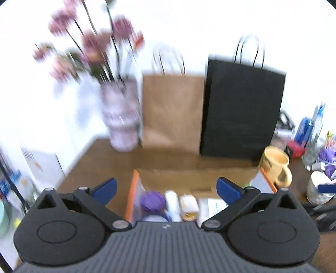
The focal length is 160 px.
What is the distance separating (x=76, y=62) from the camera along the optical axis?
0.357m

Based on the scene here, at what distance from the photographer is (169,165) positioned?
484mm

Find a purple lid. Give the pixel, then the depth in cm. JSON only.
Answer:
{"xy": [151, 199], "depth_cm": 33.6}

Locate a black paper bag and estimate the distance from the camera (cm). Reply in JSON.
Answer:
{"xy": [241, 111], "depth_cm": 43.5}

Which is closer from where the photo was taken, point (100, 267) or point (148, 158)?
point (100, 267)

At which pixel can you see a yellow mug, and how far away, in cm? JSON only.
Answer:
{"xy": [275, 163], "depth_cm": 37.3}

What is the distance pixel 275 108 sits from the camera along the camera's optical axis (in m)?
0.409

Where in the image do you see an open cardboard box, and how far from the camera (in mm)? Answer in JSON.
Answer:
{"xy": [195, 178], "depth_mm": 371}

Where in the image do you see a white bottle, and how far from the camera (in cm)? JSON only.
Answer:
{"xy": [173, 201], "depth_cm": 32.9}

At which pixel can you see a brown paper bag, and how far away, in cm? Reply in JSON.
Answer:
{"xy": [172, 111], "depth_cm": 50.3}

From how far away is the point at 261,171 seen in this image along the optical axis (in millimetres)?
357

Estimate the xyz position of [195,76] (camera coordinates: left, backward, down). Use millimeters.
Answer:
(-86, -450, -195)

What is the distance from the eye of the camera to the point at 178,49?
457 millimetres

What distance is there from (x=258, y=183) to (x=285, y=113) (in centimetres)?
38.2

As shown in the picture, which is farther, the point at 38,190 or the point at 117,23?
the point at 38,190

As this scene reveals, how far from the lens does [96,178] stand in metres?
0.415

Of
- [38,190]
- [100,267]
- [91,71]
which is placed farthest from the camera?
[38,190]

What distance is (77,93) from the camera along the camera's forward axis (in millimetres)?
561

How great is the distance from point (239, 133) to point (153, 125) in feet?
0.955

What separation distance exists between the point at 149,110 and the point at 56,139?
56.8cm

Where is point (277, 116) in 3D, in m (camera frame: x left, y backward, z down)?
(-0.367, -0.421, -0.078)

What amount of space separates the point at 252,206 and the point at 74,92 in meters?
0.699

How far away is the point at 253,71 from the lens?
14.65 inches
